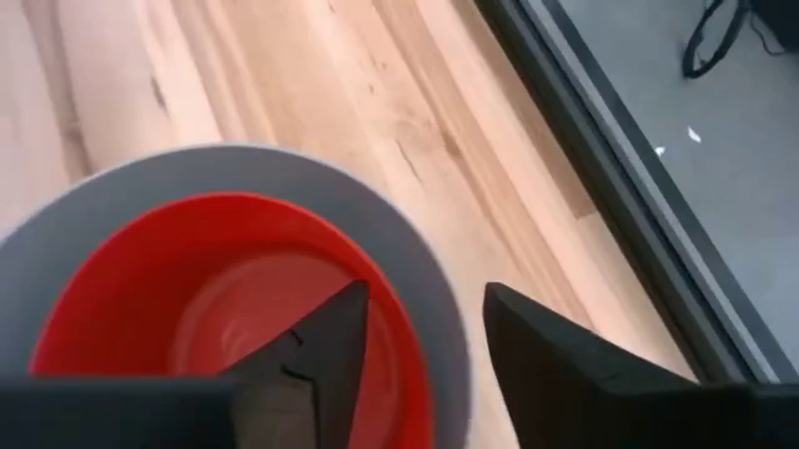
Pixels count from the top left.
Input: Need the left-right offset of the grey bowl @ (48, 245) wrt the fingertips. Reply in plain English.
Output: Approximately 11.4 centimeters left.
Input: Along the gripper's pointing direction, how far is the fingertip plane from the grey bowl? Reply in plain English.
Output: Around 1.3 centimeters to go.
